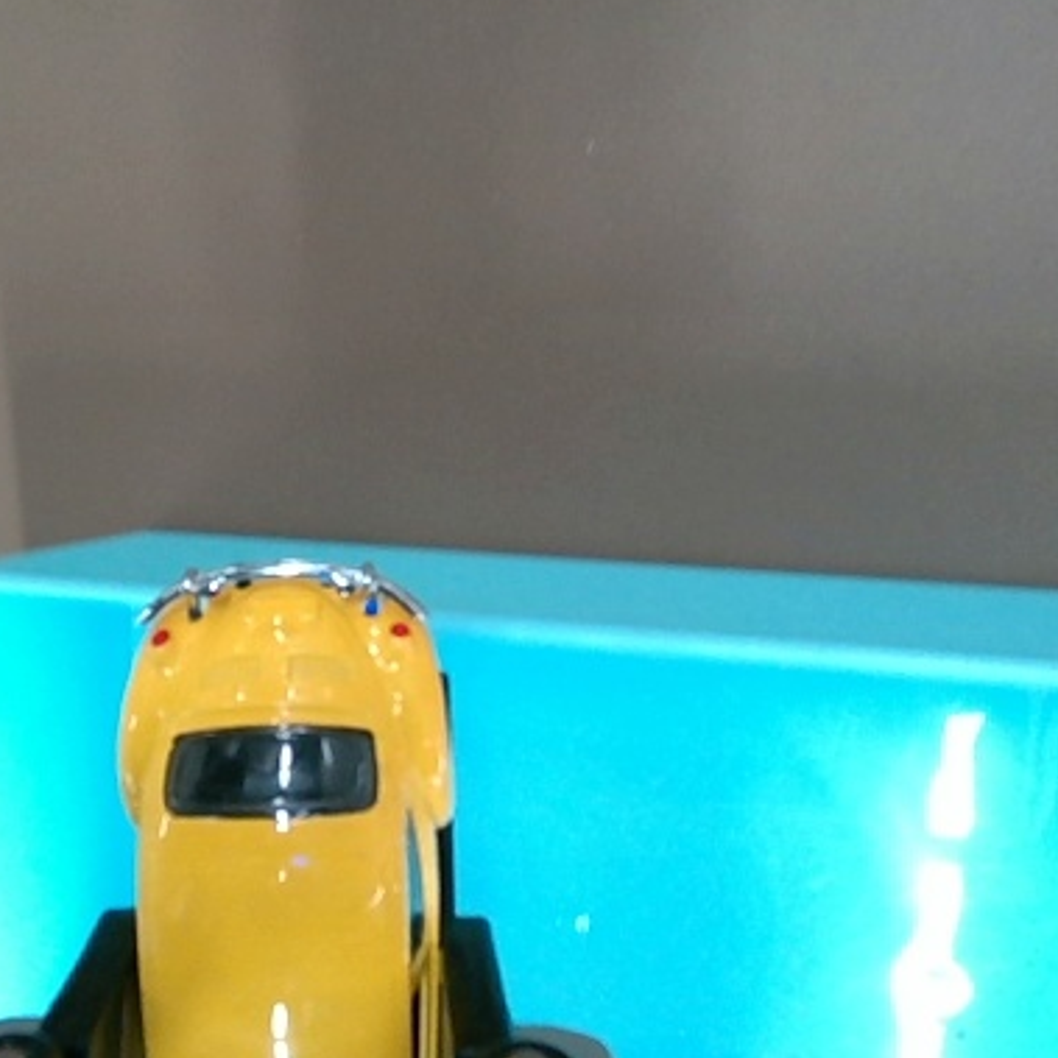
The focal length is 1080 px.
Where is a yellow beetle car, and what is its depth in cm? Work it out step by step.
Pixel: (283, 746)
Opposite edges: (138, 905), (448, 905)
Size in pixels = 448 - 138 = 310 px
Actual size ≈ 4.2 cm
Depth = focal length * actual size / size in pixels = 1080 * 4.2 / 310 = 14.6 cm
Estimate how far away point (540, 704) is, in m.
0.315
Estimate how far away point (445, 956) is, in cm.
14.3
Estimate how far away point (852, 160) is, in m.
0.255
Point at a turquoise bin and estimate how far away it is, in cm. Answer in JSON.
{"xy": [897, 847], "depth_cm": 28.9}
